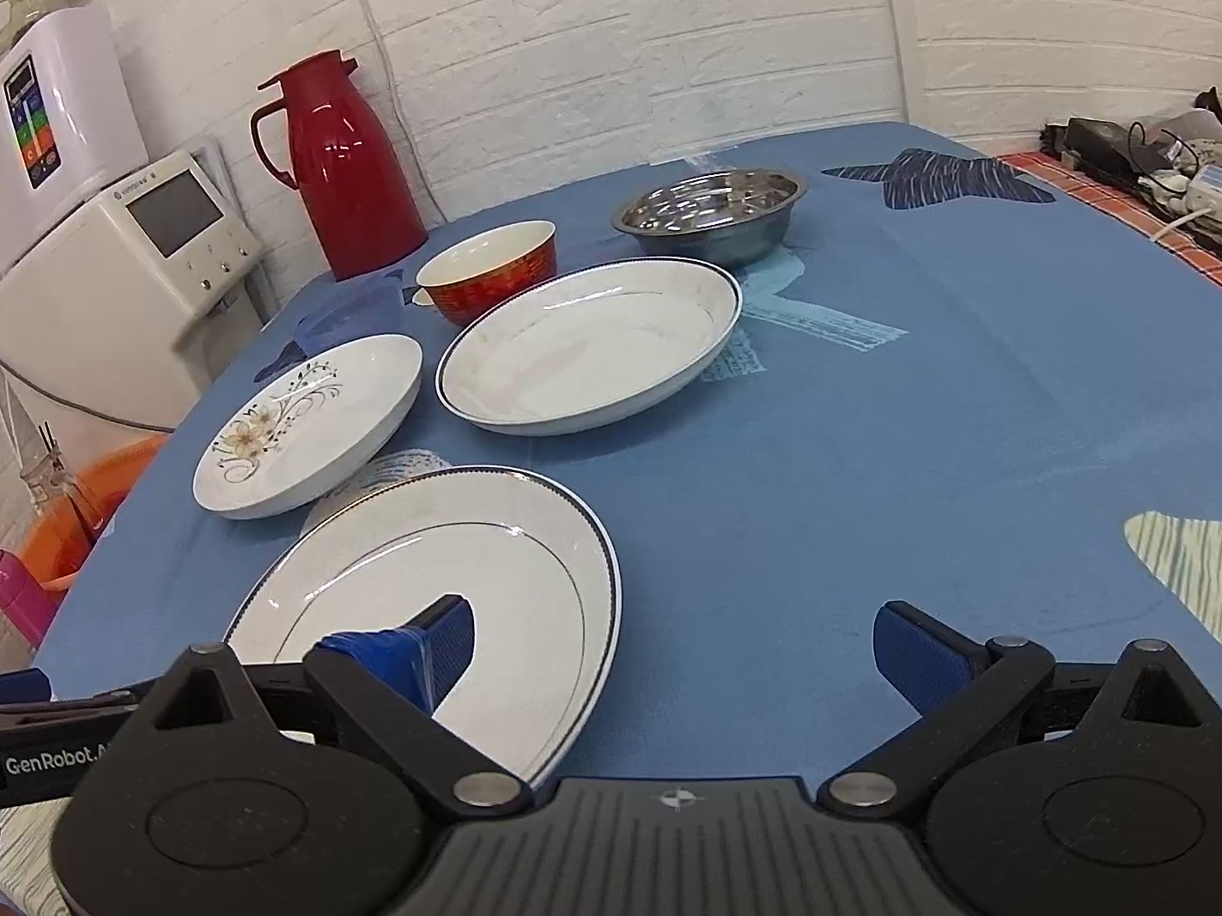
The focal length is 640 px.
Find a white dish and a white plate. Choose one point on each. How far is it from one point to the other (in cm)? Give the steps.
White dish: pixel (311, 427), depth ≈ 39.9 cm
White plate: pixel (587, 349), depth ≈ 38.7 cm
Difference in the image plane ≈ 20.9 cm
Depth difference = 39.9 − 38.7 = 1.2 cm
Straight-line distance = √(difference in the image plane² + depth difference²) = √(20.9² + 1.2²) = 20.9 cm
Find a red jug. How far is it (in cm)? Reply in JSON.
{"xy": [349, 178], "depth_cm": 66.5}
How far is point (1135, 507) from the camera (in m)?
0.207
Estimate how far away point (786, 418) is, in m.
0.301
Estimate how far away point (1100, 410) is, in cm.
25.3
